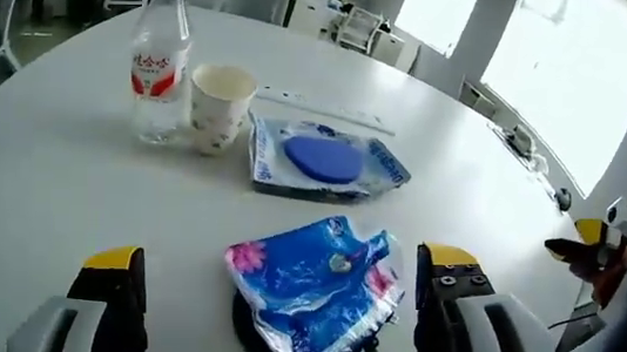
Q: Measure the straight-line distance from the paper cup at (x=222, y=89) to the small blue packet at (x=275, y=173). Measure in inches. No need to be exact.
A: 4 inches.
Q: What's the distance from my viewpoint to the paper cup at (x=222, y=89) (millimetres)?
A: 268 millimetres.
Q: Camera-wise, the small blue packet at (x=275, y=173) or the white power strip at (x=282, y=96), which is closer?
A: The small blue packet.
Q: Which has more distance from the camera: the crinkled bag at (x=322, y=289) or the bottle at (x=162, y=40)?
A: The bottle.
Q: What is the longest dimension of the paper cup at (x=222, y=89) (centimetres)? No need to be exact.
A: 9 centimetres.
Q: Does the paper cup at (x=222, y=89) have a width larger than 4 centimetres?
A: Yes.
